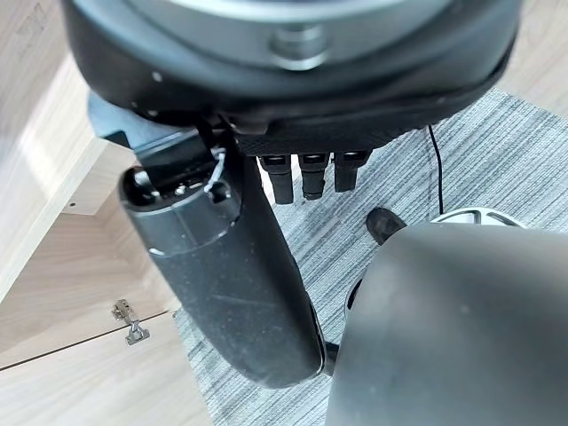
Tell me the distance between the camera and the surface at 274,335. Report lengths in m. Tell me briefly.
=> Roughly 0.079 meters from the viewpoint.
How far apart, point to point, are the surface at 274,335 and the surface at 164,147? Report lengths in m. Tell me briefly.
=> Around 0.059 meters.
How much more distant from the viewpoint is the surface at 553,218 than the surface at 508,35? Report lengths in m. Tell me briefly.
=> About 0.432 meters further away.
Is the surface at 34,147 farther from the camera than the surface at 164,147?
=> Yep
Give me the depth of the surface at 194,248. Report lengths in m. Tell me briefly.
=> About 0.061 meters from the camera.
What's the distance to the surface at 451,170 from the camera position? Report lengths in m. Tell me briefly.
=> Roughly 0.540 meters from the viewpoint.
